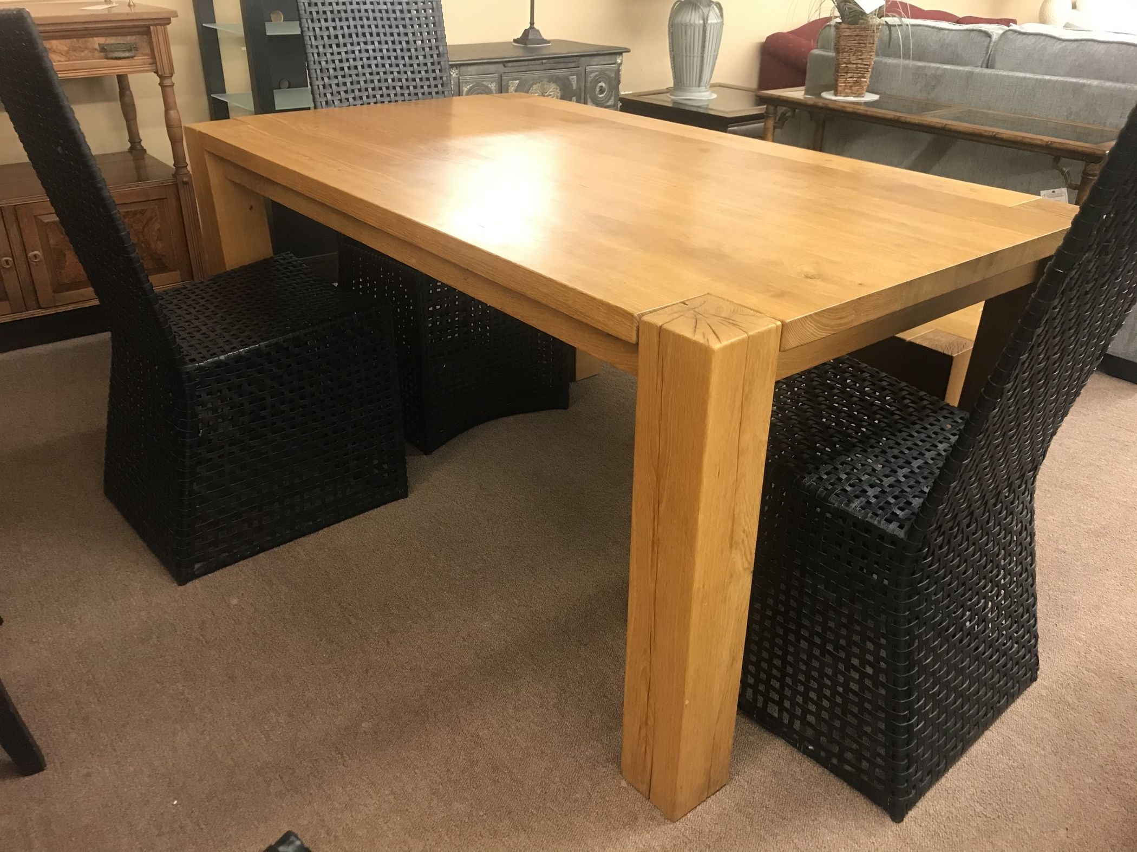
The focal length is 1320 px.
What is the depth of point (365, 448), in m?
2.820
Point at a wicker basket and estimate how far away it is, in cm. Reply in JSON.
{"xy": [854, 57], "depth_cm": 400.2}
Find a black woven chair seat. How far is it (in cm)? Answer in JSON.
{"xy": [252, 307], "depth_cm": 272.6}
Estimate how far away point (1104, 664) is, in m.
2.460
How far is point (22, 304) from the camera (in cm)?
355.2
